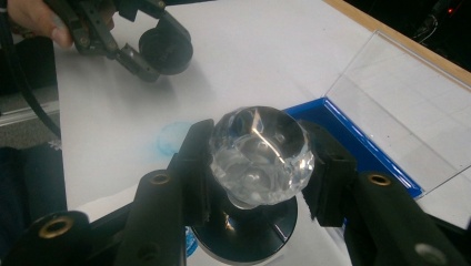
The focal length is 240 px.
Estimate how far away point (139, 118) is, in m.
0.26
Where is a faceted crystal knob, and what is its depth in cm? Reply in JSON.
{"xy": [262, 163], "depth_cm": 8.0}
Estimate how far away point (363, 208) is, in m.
0.06
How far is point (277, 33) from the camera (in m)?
0.40
